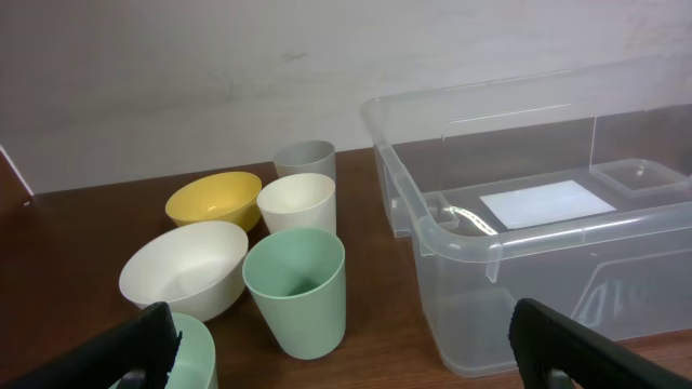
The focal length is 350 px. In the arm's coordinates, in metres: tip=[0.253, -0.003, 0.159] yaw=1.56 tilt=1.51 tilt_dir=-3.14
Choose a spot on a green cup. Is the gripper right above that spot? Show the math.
Green cup: at (294, 275)
Spot straight below the gripper: below the image
Error right in the image ≈ -0.060 m
Error up in the image ≈ 0.158 m
Image right, in the arm's axes = (cos(yaw), sin(yaw)) = (cos(1.56), sin(1.56)) = (0.011, 1.000)
Image up, in the arm's axes = (-sin(yaw), cos(yaw)) = (-1.000, 0.011)
Move = error right × image right + error up × image up = -0.060 × (0.011, 1.000) + 0.158 × (-1.000, 0.011) = (-0.159, -0.058) m
Goal = tip + move = (0.253, -0.003) + (-0.159, -0.058) = (0.094, -0.061) m
Length of the move = √((-0.159)² + (-0.058)²) = 0.169 m
Lined up (within 0.02 m)? 0.169 ≥ 0.02, so no
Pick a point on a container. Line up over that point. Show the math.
Container: at (551, 152)
Spot straight below the gripper: below the image
Error right in the image ≈ 0.244 m
Error up in the image ≈ 0.347 m
Image right, in the arm's axes = (cos(yaw), sin(yaw)) = (cos(1.56), sin(1.56)) = (0.011, 1.000)
Image up, in the arm's axes = (-sin(yaw), cos(yaw)) = (-1.000, 0.011)
Move = error right × image right + error up × image up = 0.244 × (0.011, 1.000) + 0.347 × (-1.000, 0.011) = (-0.344, 0.248) m
Goal = tip + move = (0.253, -0.003) + (-0.344, 0.248) = (-0.091, 0.245) m
Length of the move = √((-0.344)² + 0.248²) = 0.424 m
Lined up before moving (within 0.02 m)? 0.424 ≥ 0.02, so no
